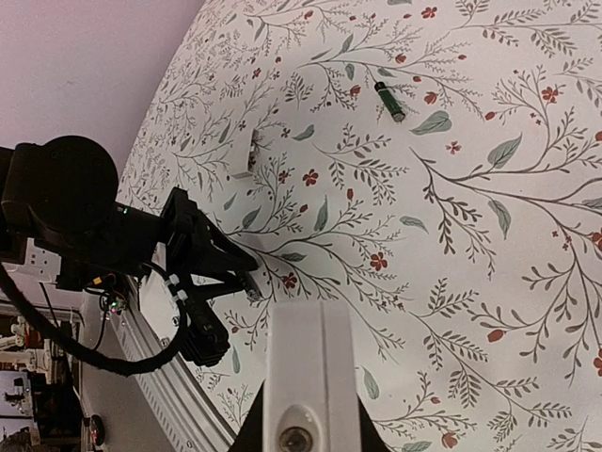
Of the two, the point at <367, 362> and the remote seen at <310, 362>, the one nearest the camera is the remote seen at <310, 362>.
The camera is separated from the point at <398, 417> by 19.8 centimeters.
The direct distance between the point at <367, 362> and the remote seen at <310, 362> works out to 18.2 centimeters.
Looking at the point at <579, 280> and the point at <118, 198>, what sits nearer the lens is the point at <579, 280>.
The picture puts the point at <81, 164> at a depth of 15.0 centimeters.
